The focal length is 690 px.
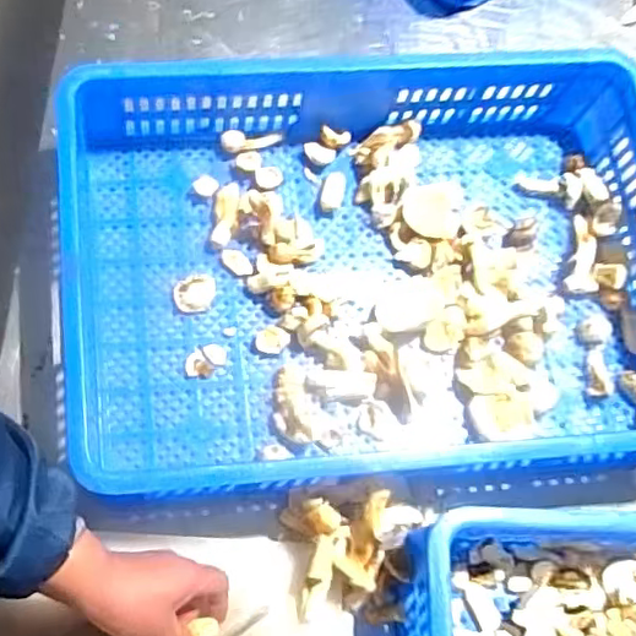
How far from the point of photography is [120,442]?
621 millimetres

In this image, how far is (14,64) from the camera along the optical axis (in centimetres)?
167.8

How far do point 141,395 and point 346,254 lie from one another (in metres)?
0.267

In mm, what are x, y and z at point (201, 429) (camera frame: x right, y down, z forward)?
(-115, 108, 648)

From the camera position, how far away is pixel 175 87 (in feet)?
2.304

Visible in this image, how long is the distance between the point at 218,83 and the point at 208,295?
21.1 cm

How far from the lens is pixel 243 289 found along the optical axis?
2.340 ft

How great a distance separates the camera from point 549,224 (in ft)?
2.680

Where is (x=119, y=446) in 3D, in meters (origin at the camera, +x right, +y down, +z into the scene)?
(-0.188, 0.121, 0.620)

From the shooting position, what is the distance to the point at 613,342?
776 millimetres

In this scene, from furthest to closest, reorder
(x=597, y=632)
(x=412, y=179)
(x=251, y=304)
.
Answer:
(x=412, y=179), (x=251, y=304), (x=597, y=632)

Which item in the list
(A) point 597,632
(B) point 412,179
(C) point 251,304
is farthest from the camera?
(B) point 412,179

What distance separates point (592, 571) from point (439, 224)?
367 millimetres

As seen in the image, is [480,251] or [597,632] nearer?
[597,632]

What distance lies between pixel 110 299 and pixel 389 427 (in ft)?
0.997

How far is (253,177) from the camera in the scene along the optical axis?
76.1 centimetres

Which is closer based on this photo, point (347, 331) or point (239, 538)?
point (239, 538)

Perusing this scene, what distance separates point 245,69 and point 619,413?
504 mm

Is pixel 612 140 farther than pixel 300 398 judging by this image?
Yes

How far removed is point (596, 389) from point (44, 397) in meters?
0.551

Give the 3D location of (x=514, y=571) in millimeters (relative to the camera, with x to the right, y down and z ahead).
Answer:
(175, 237, 655)

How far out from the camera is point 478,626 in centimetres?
62.5

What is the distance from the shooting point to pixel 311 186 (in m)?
0.779
